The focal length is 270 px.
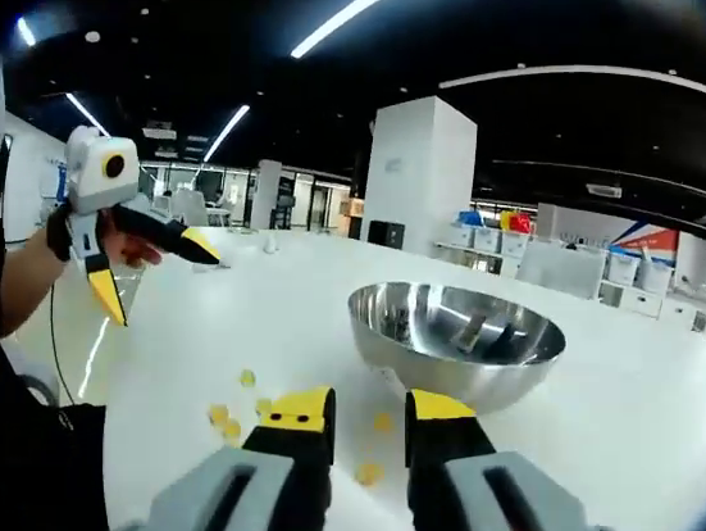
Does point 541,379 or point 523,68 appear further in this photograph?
point 523,68

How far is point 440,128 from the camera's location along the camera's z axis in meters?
2.801

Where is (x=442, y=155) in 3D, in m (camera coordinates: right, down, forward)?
(1.057, -1.305, 2.900)

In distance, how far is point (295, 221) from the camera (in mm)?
6115

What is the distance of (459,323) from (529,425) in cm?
13.8

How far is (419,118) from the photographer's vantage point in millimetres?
2881

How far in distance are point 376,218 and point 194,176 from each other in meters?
5.527

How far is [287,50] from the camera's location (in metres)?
2.267

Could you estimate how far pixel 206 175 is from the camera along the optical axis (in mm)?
6132

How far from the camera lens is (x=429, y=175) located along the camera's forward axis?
2.814m

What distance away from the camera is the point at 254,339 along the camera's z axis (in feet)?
1.016

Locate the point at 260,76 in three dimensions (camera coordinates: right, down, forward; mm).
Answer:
(-1280, -2526, 2826)

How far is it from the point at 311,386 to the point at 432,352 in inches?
4.90

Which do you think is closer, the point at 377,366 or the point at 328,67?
the point at 377,366

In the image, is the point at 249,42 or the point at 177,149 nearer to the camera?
the point at 249,42

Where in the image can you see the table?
[661, 426]

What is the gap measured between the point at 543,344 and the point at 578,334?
0.357m

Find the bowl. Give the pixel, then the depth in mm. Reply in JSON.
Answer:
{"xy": [456, 343], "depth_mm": 258}

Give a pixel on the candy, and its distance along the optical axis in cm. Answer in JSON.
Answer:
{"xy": [228, 420], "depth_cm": 16.8}

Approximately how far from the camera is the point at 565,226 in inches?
249.45
